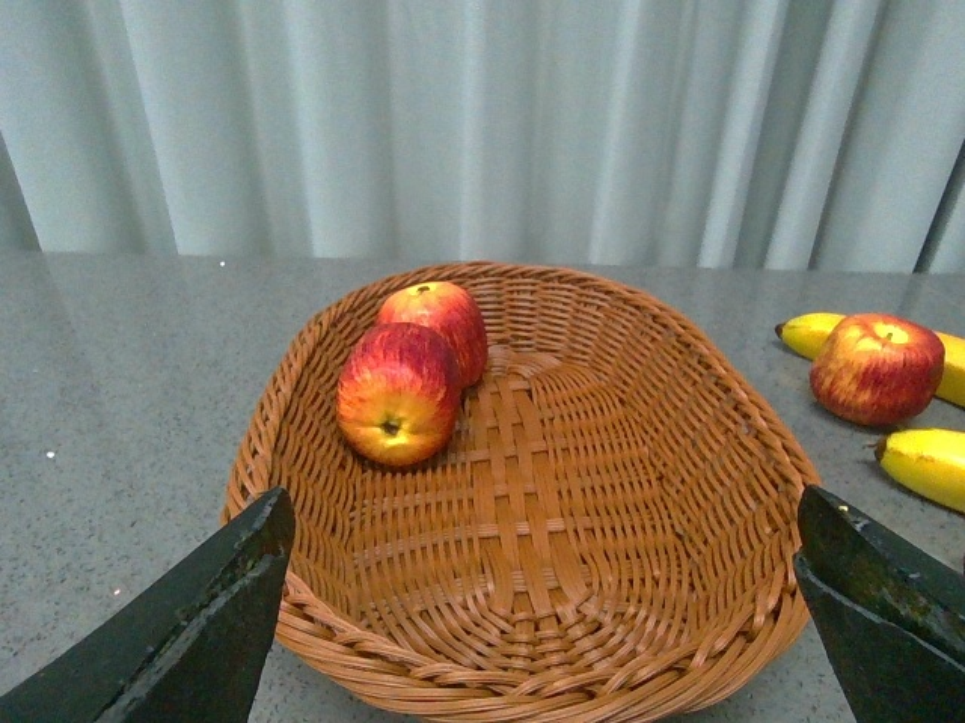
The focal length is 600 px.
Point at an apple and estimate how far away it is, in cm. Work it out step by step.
Pixel: (876, 368)
Endpoints: (859, 422), (894, 316)
Apparent span = √((894 − 859)² + (422 − 316)²) = 112 px
True span ≈ 7.1 cm
Distance = focal length × true span ÷ apparent span = 600 × 7.1 ÷ 112 = 38.0 cm
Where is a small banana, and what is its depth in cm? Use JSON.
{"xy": [923, 460], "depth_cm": 32.7}
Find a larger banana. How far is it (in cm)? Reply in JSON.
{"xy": [802, 332], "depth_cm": 46.4}
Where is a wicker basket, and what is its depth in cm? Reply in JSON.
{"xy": [584, 564], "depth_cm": 26.9}
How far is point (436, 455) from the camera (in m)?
0.34
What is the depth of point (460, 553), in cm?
27.4
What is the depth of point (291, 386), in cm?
30.5
